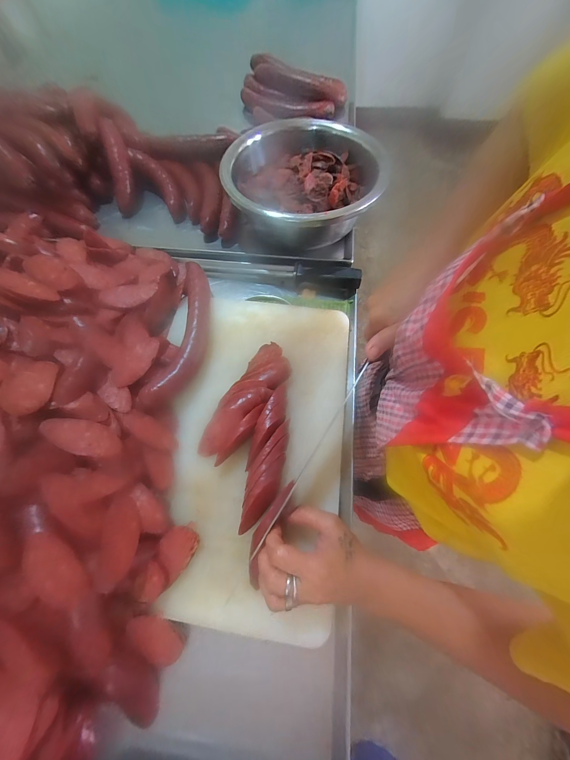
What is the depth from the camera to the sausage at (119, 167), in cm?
53.1
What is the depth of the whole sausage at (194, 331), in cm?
40.9
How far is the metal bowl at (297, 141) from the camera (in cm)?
51.1
